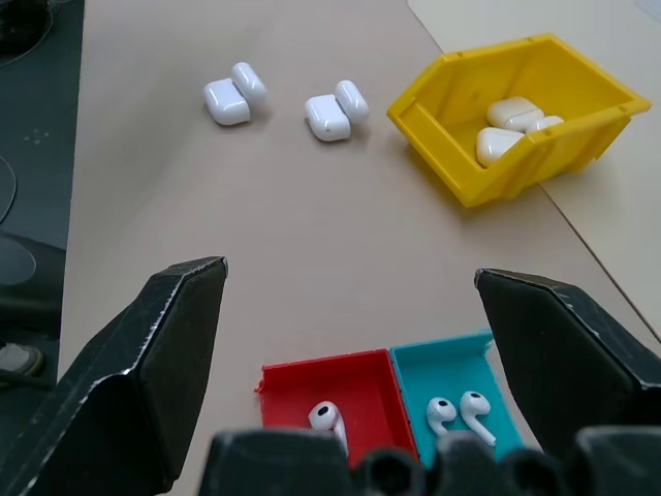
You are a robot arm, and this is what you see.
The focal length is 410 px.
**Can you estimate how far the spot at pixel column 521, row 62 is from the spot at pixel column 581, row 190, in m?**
Approx. 0.131 m.

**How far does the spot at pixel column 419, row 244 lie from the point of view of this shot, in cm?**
Approx. 29.7 cm.

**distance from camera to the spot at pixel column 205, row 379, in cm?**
Approx. 8.3 cm.

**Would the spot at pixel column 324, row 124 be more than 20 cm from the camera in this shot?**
Yes.

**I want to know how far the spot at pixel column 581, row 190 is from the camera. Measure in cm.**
Approx. 33.8 cm.

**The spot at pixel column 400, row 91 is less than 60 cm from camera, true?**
Yes.

